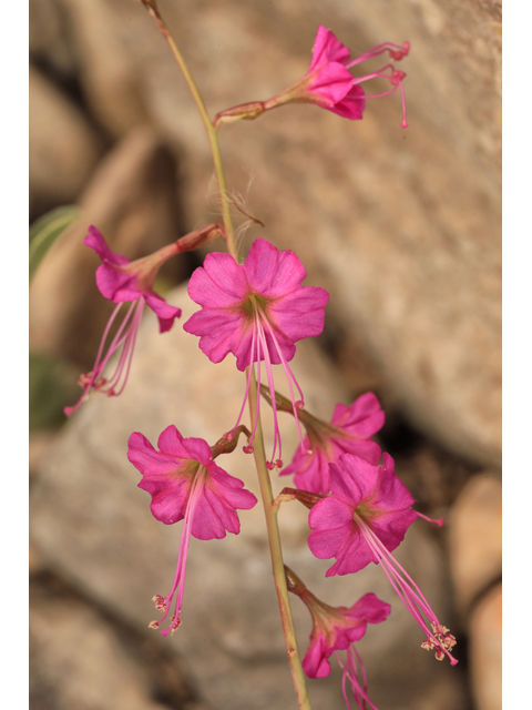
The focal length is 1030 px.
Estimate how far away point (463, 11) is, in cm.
10.0
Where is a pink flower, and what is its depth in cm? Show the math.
Location: (256, 316)
Opposite edges: (252, 245), (280, 465)
Size in pixels = sqrt((280 - 252)^2 + (465 - 245)^2) = 222 px
Real size ≈ 1.5 cm
Depth = focal length * real size / size in pixels = 1030 * 1.5 / 222 = 7.0 cm
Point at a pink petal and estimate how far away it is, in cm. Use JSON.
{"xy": [273, 270], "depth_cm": 7.1}
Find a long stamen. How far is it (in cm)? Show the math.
Location: (182, 559)
Opposite edges: (164, 635), (202, 466)
Size in pixels = sqrt((202 - 164)^2 + (635 - 466)^2) = 173 px
Real size ≈ 1.3 cm
Depth = focal length * real size / size in pixels = 1030 * 1.3 / 173 = 7.7 cm
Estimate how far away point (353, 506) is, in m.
0.072
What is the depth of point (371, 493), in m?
0.072
